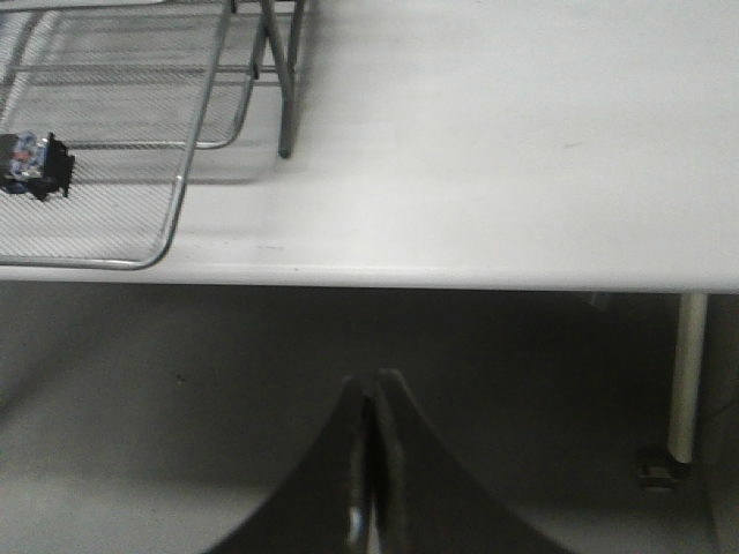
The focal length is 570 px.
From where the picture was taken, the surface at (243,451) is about 1127 mm away.
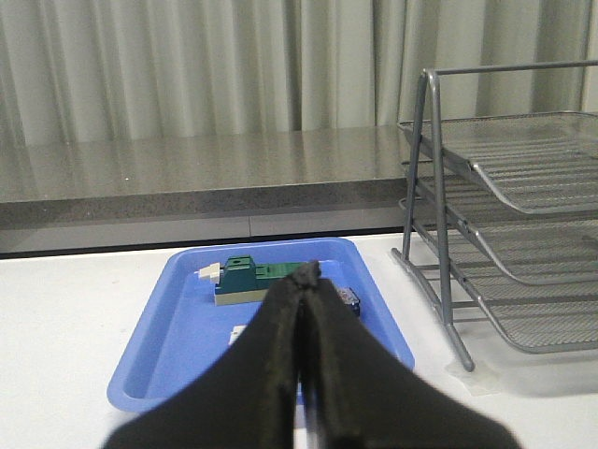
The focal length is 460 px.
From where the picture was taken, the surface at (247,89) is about 1241 mm away.
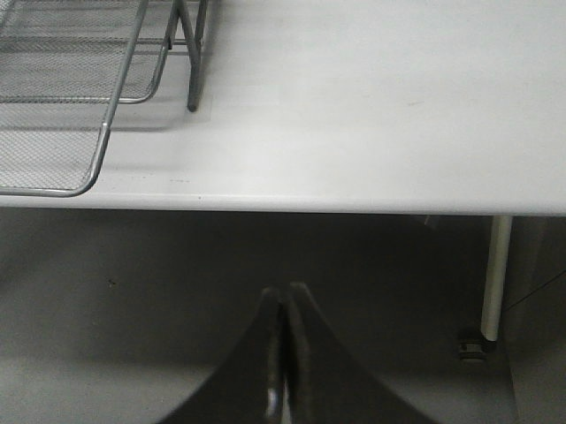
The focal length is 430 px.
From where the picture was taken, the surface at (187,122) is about 480 mm away.
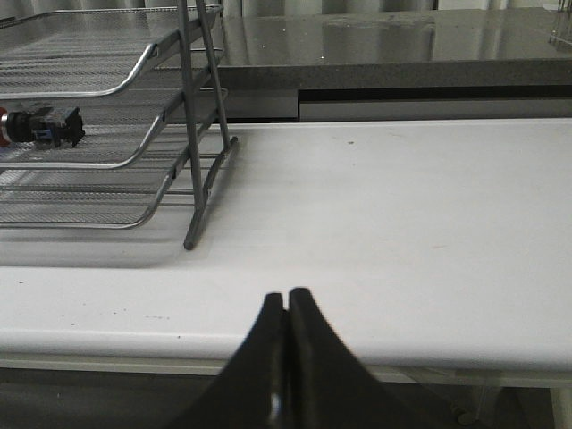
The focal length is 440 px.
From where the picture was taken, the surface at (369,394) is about 67 mm away.
